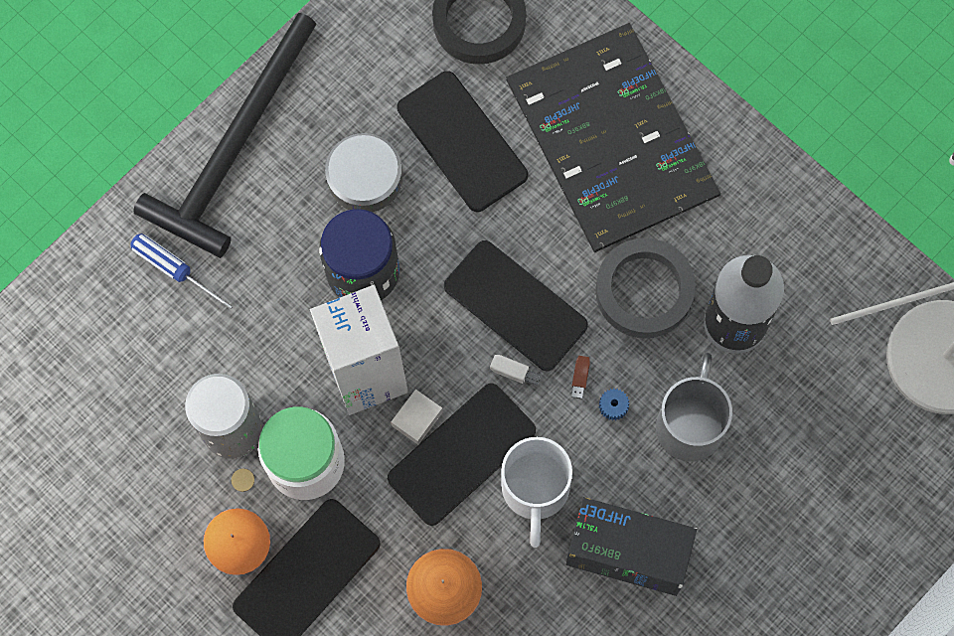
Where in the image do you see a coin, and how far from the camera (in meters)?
(242, 480), 2.111 meters

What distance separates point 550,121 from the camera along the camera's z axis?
87.02 inches

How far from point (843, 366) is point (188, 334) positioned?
71.8cm

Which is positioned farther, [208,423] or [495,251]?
[495,251]

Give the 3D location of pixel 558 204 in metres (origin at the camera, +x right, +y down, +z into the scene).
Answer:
(0.092, -0.127, 2.193)

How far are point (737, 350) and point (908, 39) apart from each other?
1.157 metres

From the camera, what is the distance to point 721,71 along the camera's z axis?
3095 mm

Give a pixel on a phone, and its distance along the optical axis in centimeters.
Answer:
(307, 572), 207.6 centimeters

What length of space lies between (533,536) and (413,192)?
16.69 inches

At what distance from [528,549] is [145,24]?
139.2 cm

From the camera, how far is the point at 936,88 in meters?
3.081

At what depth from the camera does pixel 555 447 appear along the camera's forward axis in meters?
2.051

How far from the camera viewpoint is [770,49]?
10.182 feet

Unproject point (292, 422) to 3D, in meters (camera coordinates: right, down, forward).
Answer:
(-0.191, 0.108, 2.027)

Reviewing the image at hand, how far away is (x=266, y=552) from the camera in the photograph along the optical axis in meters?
2.054

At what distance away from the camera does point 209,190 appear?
218.0 centimetres

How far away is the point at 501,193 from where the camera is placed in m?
2.189
